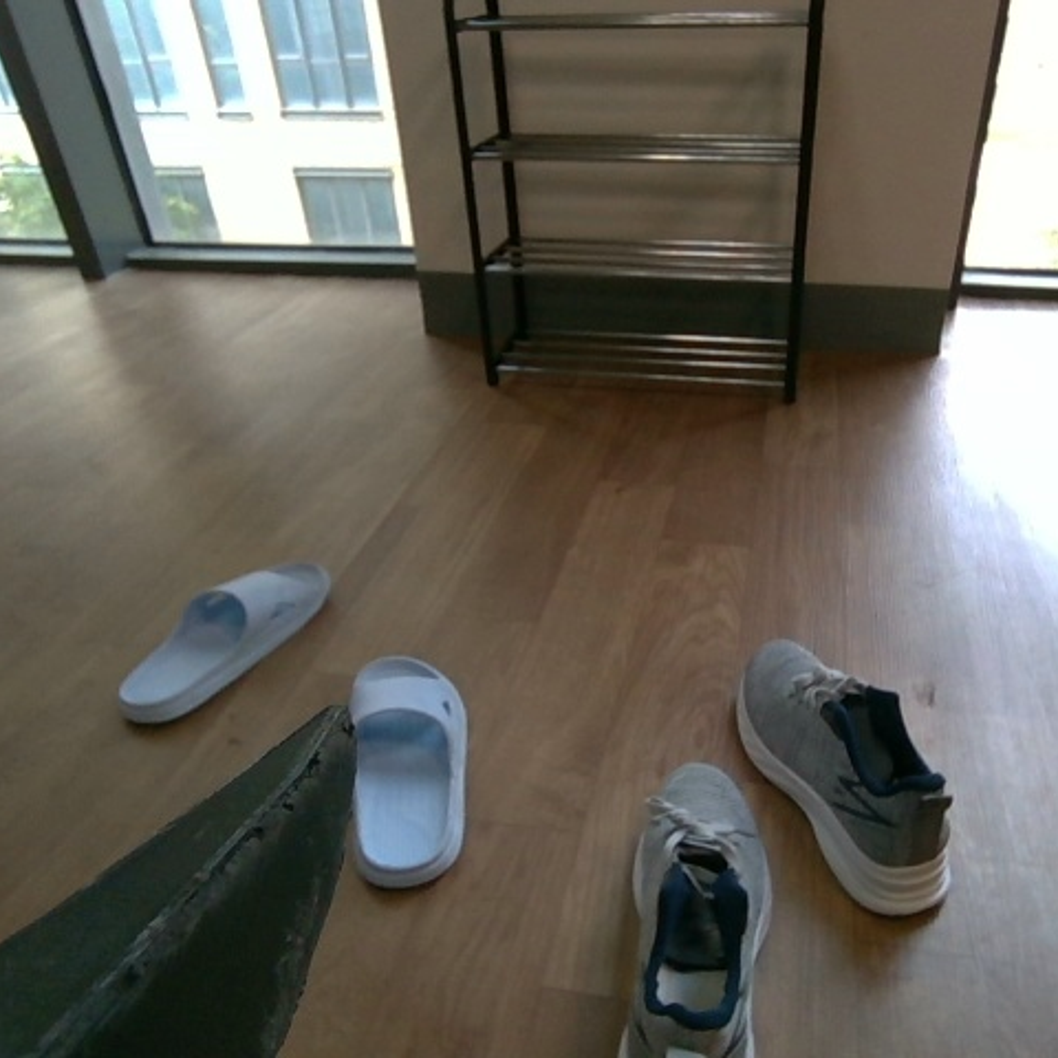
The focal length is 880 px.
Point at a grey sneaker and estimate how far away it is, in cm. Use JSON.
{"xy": [827, 737], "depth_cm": 67.9}
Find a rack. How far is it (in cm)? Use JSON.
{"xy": [748, 362], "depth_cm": 154.5}
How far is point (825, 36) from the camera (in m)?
1.343
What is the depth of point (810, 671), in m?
0.739
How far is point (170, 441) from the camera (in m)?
1.282
